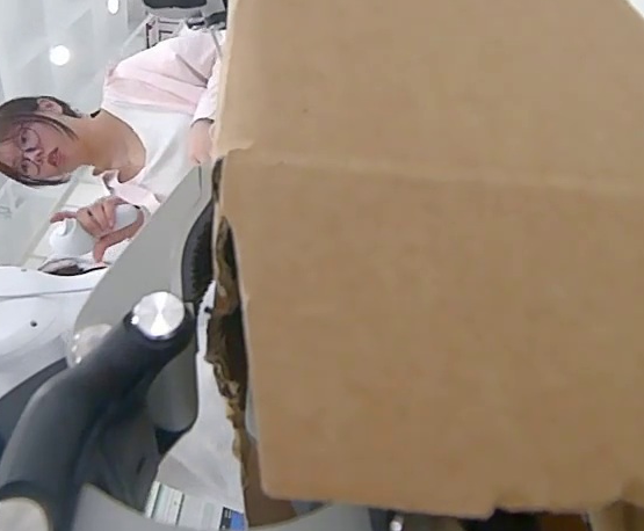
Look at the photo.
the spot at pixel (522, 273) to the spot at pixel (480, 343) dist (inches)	0.4
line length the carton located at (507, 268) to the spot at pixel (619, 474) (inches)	0.9
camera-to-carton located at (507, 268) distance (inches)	2.7
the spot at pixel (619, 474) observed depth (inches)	2.5
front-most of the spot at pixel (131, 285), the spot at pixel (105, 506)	spot at pixel (105, 506)
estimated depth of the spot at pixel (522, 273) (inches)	2.7
